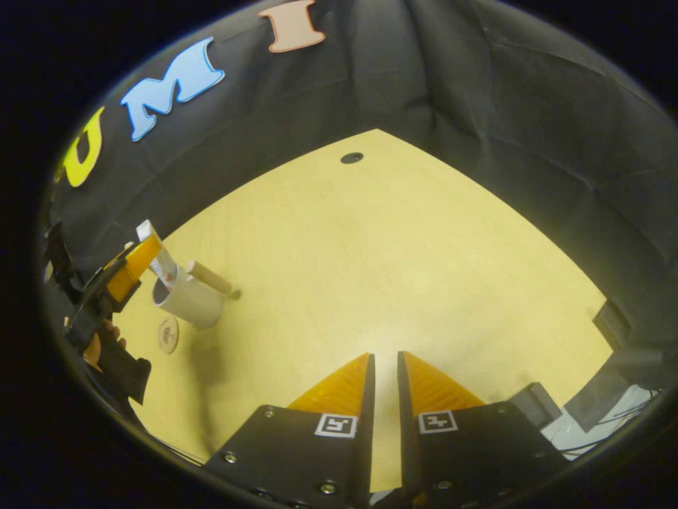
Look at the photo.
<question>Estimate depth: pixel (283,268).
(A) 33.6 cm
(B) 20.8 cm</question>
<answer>A</answer>
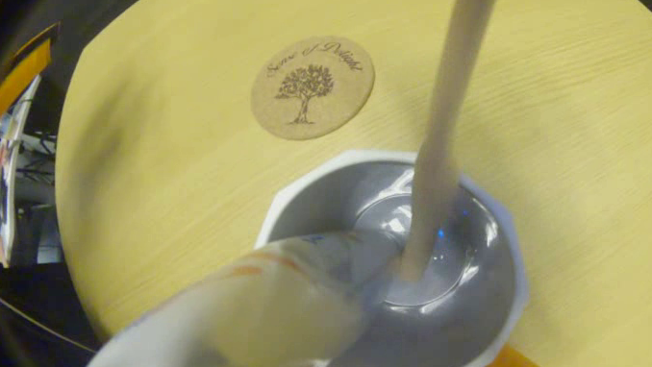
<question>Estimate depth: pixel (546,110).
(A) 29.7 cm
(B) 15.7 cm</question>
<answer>B</answer>
